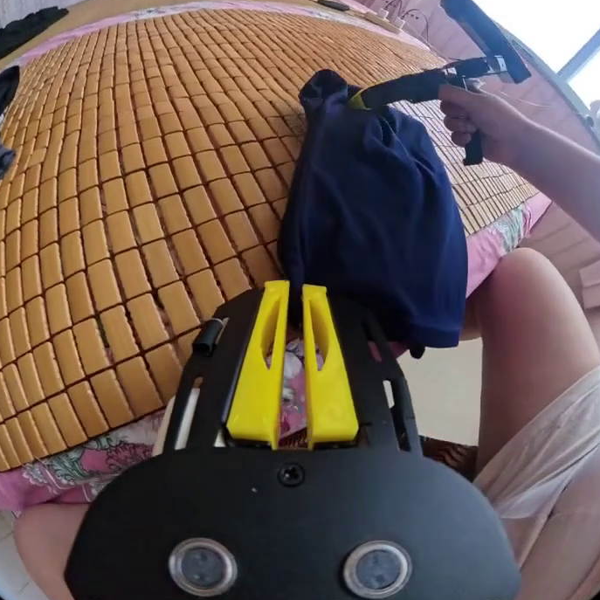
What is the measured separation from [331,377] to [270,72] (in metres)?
0.507

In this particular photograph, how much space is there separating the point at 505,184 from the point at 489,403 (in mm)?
544

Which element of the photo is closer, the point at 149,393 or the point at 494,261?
the point at 149,393

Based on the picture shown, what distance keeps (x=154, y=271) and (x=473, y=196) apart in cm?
53.0

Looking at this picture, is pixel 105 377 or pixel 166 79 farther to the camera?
pixel 166 79

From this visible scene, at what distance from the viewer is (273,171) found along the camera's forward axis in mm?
258

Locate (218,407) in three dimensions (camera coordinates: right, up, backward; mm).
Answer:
(-24, -32, -66)

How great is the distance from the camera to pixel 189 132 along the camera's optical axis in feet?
0.786

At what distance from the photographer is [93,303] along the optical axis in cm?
17.1

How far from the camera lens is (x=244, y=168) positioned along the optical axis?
0.812 ft

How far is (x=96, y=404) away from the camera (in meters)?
0.151

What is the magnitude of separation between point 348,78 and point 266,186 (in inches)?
15.75

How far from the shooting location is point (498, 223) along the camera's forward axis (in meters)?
0.389

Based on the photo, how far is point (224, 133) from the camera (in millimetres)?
252

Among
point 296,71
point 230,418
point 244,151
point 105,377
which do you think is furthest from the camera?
point 296,71

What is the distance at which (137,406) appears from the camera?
0.163 meters

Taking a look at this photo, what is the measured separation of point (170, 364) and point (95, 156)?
25.6cm

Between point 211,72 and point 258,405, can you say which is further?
point 211,72

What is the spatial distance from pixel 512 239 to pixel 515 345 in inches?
11.38

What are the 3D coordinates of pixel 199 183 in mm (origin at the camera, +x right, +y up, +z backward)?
(-106, 120, -228)

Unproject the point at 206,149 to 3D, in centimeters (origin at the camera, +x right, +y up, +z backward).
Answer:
(-10.9, 17.2, -24.0)

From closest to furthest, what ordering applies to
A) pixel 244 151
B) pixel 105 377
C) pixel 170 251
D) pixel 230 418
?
1. pixel 230 418
2. pixel 105 377
3. pixel 170 251
4. pixel 244 151

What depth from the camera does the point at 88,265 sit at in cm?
17.5
